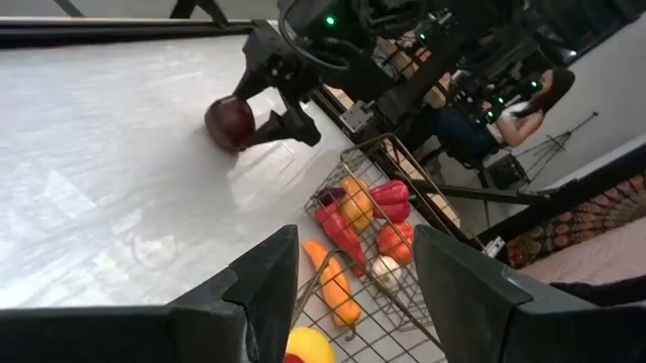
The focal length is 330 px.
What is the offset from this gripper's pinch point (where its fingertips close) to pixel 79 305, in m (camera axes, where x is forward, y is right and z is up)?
(0.154, -0.211, -0.079)

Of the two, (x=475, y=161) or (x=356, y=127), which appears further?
(x=475, y=161)

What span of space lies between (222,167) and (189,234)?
0.392ft

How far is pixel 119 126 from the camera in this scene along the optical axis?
1.254 feet

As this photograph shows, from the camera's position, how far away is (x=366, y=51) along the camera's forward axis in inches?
15.96

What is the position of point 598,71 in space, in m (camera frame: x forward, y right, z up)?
(3.578, 3.009, 1.259)

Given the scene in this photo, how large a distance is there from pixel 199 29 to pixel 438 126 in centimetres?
205.7

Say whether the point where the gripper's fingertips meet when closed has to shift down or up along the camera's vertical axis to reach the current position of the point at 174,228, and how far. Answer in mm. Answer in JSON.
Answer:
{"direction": "down", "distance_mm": 29}

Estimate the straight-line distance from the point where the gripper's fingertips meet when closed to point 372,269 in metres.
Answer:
0.421

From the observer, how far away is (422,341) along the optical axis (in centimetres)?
51.1

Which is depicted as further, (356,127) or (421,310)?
(356,127)

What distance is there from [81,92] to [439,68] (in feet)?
1.876

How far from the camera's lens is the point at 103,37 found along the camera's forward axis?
438mm

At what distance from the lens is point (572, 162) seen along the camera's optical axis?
3.851 m

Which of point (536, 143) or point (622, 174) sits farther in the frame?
point (536, 143)

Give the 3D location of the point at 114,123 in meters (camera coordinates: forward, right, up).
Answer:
(0.380, -0.248, 0.072)

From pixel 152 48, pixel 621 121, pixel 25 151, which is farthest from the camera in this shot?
pixel 621 121

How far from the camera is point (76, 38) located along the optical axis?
0.406m

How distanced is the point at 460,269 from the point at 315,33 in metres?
0.332

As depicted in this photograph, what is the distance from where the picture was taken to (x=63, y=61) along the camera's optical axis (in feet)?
1.249

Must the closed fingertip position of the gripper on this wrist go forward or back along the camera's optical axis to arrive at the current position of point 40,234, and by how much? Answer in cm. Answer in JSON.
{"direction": "forward", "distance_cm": 16.4}

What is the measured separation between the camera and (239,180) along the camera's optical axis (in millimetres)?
461

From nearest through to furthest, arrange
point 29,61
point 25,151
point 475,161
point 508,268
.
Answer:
point 508,268 → point 25,151 → point 29,61 → point 475,161

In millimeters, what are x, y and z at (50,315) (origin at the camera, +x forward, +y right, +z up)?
(35, -30, -14)

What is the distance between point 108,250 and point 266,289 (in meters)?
0.300

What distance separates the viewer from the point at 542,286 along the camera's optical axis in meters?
0.065

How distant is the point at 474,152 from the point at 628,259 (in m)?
1.145
